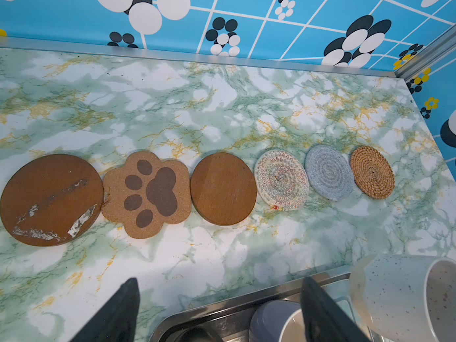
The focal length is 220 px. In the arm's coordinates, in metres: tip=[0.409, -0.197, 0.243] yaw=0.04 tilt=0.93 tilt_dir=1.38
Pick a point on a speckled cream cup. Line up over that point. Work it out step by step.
Speckled cream cup: at (413, 306)
Spot straight below the gripper: (164, 277)
Gap right in the image ≈ 0.220 m
Gap up in the image ≈ -0.023 m
Image right, in the arm's axes = (cos(yaw), sin(yaw)) = (cos(0.04), sin(0.04)) = (0.999, 0.040)
Image up, in the arm's axes = (-sin(yaw), cos(yaw)) = (-0.040, 0.999)
Move = gap right × image right + gap up × image up = 0.220 × (0.999, 0.040) + (-0.023) × (-0.040, 0.999) = (0.221, -0.014) m
Goal = tip + move = (0.409, -0.197) + (0.221, -0.014) = (0.630, -0.211) m
Length of the move = √(0.221² + (-0.014)²) = 0.221 m
Lined up before the move (within 0.02 m)? 0.221 ≥ 0.02, so no
